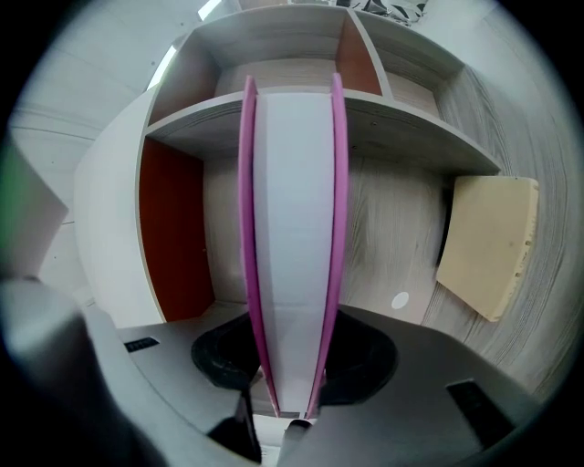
[request] Has the surface at column 358, row 177 got more than 37 cm of space between it and the camera? Return a boolean.
[reply] false
[request] Checking: how far is the surface at column 195, row 139 from my camera right now (centimeters)? Digits only.
[reply] 14
[request] Need depth of the surface at column 183, row 204 from the camera. In centimeters, please. Digits only.
[reply] 19
[request] Need depth of the surface at column 377, row 131 from the camera. In centimeters, please. Digits only.
[reply] 13
[request] Between the surface at column 421, row 213 and the surface at column 377, row 131, what's the distance (centimeters)? Digits only.
[reply] 22
[request] From the camera's point of view, how much farther is the surface at column 421, row 213 than the surface at column 221, row 115 (centimeters)? Digits only.
[reply] 12
[request] Camera distance of the surface at column 376, row 150 (centimeters)? Digits only.
[reply] 18
